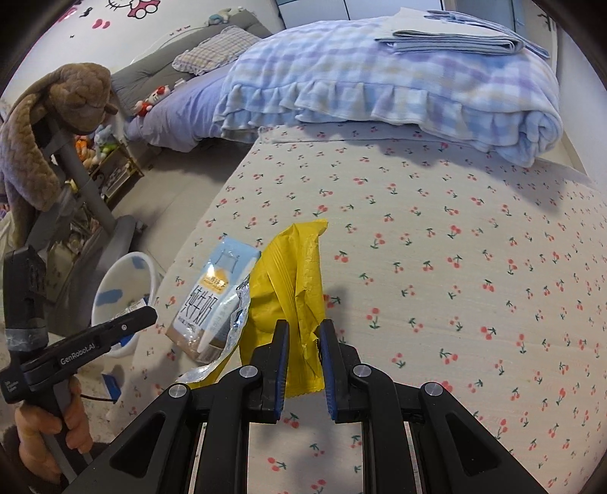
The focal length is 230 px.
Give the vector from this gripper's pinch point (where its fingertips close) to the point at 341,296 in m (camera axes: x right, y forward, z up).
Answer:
(0.032, 0.081, 0.010)

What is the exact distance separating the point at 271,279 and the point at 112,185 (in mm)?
1753

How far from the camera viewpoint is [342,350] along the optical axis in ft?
0.29

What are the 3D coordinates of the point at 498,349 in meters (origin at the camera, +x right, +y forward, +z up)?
(0.171, 0.145, -0.072)

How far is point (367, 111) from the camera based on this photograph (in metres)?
0.27

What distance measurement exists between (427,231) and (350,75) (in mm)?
250

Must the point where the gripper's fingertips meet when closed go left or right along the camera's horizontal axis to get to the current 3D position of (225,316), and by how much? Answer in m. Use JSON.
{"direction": "left", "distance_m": 0.069}

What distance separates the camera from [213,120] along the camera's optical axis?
18.56 inches

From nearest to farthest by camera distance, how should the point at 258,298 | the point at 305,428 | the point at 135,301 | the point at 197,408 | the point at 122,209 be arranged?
the point at 197,408 < the point at 258,298 < the point at 305,428 < the point at 135,301 < the point at 122,209

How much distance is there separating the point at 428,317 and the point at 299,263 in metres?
0.13

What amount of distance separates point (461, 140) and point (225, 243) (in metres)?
0.34

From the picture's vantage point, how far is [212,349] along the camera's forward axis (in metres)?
0.18

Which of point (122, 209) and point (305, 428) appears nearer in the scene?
point (305, 428)

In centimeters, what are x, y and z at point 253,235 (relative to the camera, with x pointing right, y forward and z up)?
(-6.1, 27.2, 3.8)

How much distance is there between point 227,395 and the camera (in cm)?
6.3

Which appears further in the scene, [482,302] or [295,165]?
[295,165]

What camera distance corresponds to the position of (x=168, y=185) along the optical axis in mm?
1071

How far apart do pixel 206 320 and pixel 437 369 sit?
201 mm

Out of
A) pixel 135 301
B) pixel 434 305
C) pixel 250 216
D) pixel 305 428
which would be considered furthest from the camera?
pixel 135 301

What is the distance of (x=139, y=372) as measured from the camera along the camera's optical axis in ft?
0.71

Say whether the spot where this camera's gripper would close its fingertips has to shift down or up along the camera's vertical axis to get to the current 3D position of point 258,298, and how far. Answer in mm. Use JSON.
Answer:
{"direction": "up", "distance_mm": 19}

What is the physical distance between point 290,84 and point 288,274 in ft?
1.24

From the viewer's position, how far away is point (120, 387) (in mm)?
550

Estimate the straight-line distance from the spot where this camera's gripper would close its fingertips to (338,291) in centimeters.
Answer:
9.1

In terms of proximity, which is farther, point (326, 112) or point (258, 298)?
point (326, 112)

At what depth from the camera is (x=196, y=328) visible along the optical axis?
7.45 inches

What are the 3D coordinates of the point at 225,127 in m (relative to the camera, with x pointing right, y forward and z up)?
(-0.181, 0.443, 0.319)
